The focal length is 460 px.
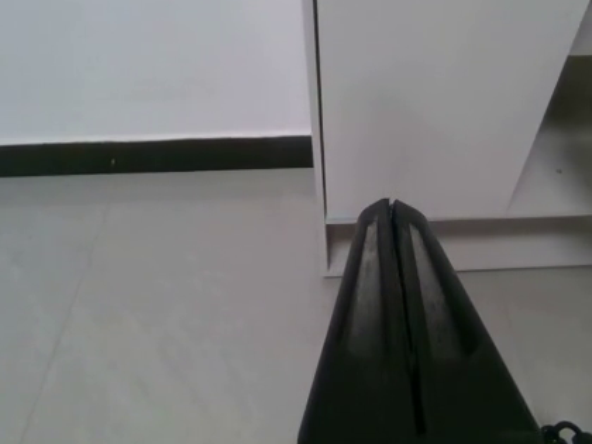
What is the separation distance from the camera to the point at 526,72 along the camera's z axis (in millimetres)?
403

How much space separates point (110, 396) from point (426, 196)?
448 millimetres

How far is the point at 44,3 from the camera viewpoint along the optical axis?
0.624 m

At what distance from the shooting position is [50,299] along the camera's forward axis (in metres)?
0.666

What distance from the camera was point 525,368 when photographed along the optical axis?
543 millimetres

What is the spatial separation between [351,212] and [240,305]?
8.27 inches

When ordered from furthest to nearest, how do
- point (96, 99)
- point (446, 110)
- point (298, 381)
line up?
point (96, 99) > point (298, 381) > point (446, 110)

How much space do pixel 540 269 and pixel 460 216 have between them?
19.2 cm

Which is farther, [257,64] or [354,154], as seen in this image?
[257,64]

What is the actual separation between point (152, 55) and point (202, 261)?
29.4 centimetres

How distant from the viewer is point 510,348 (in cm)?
56.0

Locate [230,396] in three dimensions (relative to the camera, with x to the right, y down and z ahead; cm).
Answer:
(-7.8, 21.1, 56.0)

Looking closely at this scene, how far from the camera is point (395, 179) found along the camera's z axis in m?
0.508

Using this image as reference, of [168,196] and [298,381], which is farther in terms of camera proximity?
[168,196]

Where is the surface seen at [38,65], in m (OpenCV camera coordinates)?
(-0.352, -0.216, 0.682)

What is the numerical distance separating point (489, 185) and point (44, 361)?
0.590m

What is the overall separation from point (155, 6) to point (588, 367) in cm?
72.5

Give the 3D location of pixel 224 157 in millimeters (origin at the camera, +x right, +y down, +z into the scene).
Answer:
(-114, -106, 772)

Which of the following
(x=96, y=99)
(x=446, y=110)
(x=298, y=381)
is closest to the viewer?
(x=446, y=110)

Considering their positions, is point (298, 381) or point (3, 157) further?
point (3, 157)

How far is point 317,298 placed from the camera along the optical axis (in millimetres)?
632

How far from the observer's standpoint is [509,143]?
1.516ft

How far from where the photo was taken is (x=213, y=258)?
0.686 meters
